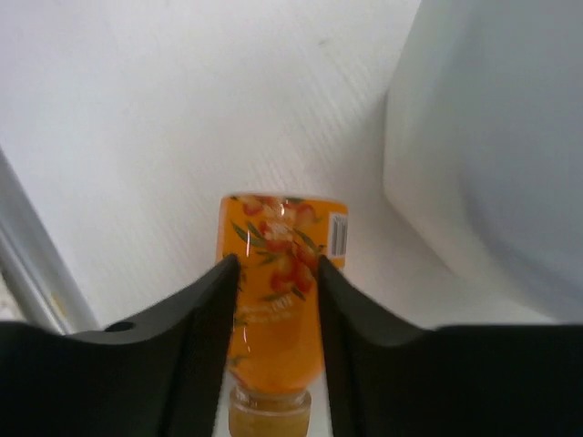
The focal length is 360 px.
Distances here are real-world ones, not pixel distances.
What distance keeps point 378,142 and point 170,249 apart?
136 millimetres

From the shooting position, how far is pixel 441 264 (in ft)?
0.665

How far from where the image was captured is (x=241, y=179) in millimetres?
209

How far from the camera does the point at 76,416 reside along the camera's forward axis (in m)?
0.046

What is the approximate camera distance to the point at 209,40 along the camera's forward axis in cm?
21.2

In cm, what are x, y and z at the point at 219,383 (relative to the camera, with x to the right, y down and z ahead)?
(-2.4, 5.2, 11.5)

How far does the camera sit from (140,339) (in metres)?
0.066

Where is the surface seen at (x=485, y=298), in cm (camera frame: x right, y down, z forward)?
(11.0, 4.2, 20.2)

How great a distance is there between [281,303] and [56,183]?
167 millimetres

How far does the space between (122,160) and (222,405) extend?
0.508 feet

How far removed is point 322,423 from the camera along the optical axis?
20.5cm

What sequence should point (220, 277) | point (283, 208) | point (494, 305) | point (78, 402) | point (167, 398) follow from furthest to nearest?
point (494, 305) > point (283, 208) > point (220, 277) > point (167, 398) > point (78, 402)

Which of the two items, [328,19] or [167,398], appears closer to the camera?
[167,398]

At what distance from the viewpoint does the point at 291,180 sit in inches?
8.16

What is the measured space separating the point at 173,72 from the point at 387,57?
0.127 m

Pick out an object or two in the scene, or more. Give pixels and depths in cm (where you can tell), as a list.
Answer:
- orange plastic bottle [278, 299]: 13.9 cm
- bin [492, 155]

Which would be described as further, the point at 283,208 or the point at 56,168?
the point at 56,168

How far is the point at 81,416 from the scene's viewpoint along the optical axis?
0.047m
